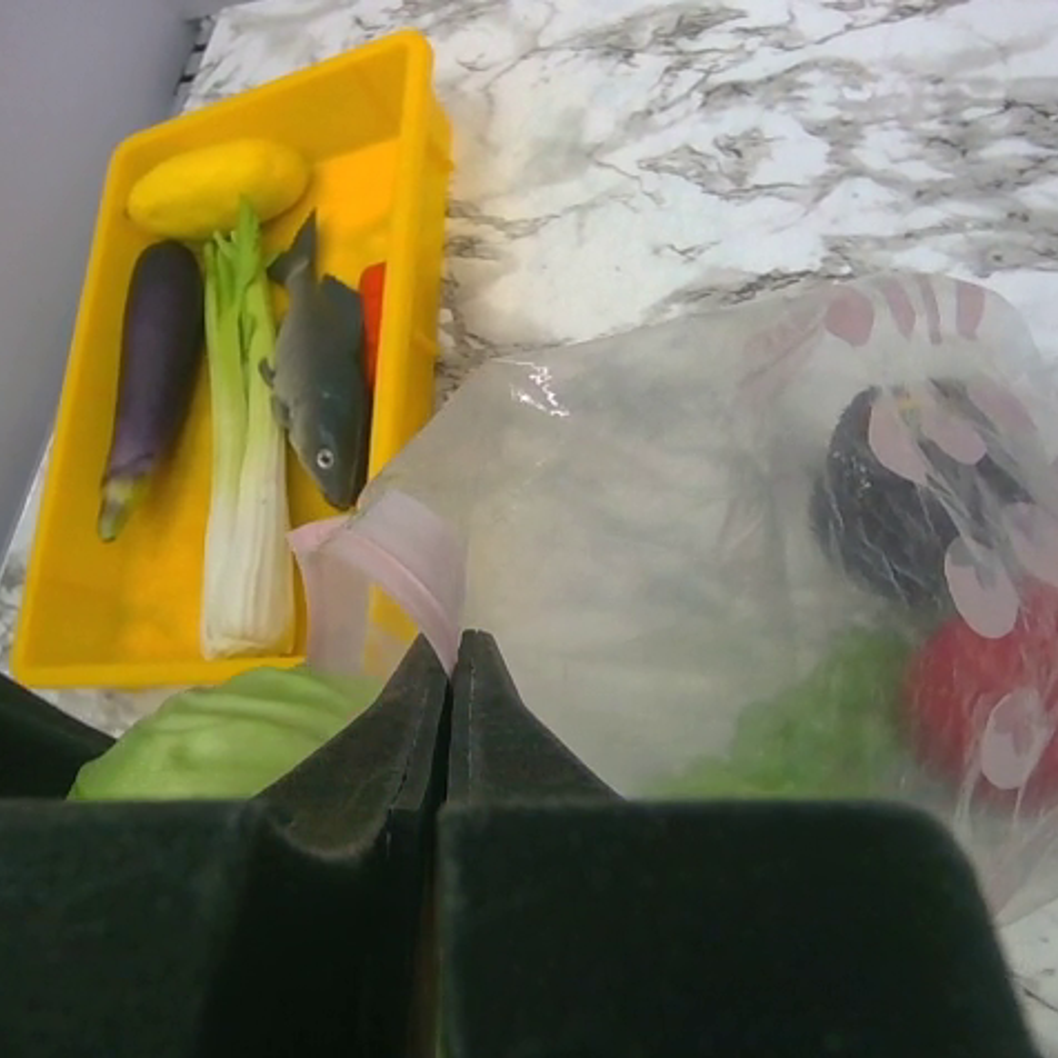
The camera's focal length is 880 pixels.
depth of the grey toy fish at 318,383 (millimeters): 473
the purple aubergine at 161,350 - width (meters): 0.044
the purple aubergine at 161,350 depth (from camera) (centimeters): 54.8
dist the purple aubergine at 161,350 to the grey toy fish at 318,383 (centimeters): 14.1
